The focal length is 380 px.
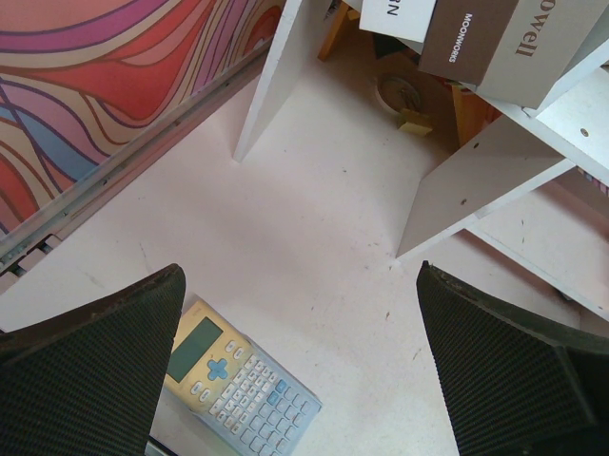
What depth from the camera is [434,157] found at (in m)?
0.598

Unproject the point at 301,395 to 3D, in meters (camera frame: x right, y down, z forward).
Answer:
(-0.003, 0.163, 0.360)

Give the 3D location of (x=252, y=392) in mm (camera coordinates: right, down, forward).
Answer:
(-48, 153, 344)

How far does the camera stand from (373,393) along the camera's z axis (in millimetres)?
402

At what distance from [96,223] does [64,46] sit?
0.162 meters

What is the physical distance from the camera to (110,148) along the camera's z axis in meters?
0.444

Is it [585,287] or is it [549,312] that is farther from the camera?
[549,312]

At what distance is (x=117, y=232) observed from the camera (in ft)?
1.232

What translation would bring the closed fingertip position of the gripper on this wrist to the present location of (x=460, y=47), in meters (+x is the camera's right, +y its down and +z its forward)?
(0.095, -0.126, 0.073)

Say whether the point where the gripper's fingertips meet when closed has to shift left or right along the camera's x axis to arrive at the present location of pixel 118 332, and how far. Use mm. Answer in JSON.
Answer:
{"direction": "left", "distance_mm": 47}

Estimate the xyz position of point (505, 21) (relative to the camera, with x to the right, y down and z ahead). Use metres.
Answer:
(0.114, -0.117, 0.210)

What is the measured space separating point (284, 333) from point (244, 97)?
317 millimetres

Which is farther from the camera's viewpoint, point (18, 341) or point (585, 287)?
point (585, 287)

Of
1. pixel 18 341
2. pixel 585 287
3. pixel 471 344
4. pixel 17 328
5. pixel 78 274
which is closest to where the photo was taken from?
pixel 18 341

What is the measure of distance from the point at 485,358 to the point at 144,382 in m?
0.097

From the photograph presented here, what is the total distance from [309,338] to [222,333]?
97mm

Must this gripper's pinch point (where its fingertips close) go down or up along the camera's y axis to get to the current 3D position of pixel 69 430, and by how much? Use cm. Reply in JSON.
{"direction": "down", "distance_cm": 2.5}

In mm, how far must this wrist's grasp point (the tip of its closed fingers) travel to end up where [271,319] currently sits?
261

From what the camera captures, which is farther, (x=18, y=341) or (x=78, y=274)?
(x=78, y=274)

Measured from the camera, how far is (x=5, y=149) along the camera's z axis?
310 millimetres

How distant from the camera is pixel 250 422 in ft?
1.097

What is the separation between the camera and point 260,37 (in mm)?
606

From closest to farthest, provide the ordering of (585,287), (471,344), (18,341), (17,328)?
1. (18,341)
2. (471,344)
3. (17,328)
4. (585,287)

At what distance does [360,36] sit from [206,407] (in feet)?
2.051

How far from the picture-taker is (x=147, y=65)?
0.402 meters

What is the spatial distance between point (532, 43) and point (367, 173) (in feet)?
1.039

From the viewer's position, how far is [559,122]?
285 mm
